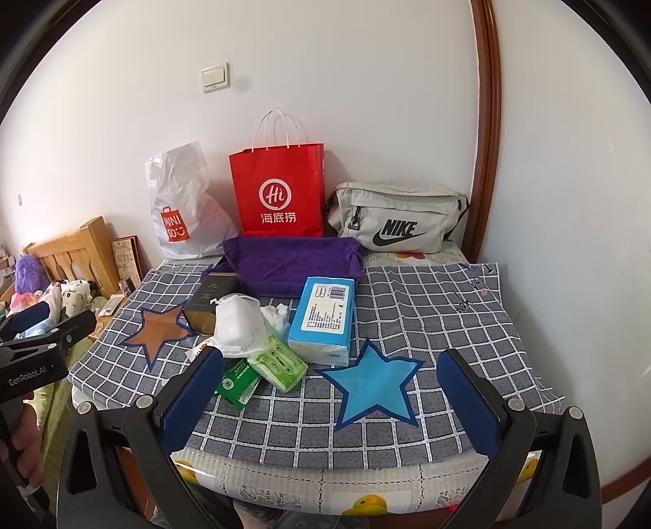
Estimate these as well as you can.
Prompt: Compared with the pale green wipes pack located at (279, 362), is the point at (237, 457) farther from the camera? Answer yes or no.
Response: no

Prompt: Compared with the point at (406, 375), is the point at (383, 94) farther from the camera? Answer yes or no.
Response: yes

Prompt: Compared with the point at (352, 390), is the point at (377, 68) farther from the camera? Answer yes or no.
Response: yes

